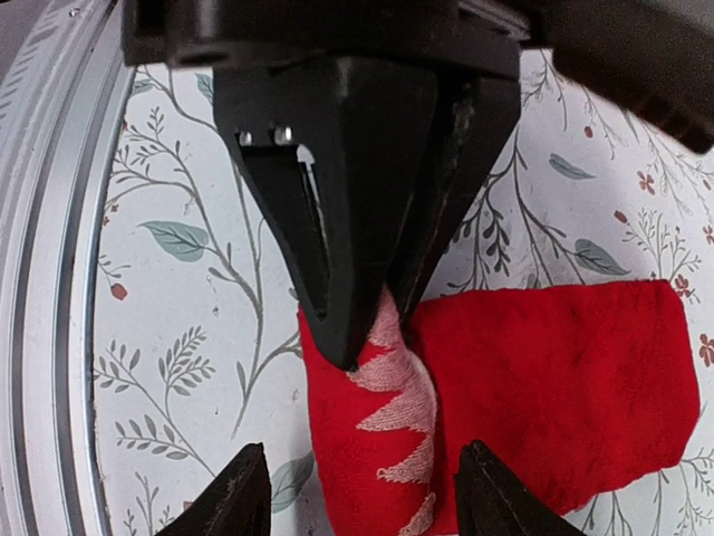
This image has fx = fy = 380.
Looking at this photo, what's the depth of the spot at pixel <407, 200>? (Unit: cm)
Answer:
7.0 cm.
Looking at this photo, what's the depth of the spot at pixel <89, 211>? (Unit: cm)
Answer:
14.0 cm.
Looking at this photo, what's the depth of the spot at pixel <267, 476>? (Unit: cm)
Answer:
9.5 cm.
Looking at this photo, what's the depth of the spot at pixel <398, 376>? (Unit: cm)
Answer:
9.4 cm.
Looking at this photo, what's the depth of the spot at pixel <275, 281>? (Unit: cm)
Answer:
13.4 cm.
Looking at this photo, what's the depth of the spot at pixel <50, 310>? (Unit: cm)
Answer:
12.5 cm.
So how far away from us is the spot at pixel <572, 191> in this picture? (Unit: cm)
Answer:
15.3 cm.
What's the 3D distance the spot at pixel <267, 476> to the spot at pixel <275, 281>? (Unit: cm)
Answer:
6.7 cm.
